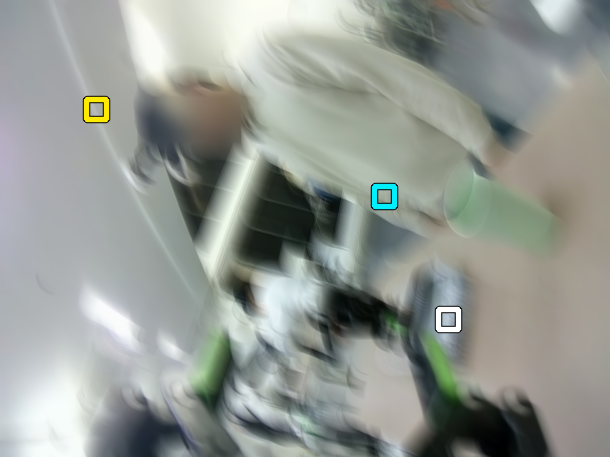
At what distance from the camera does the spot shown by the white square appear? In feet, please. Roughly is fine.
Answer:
It's roughly 2 ft from the lens.
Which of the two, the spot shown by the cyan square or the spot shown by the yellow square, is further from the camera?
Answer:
The spot shown by the yellow square, I'd say.
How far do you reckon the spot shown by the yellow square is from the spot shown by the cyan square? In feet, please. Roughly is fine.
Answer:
~6 ft
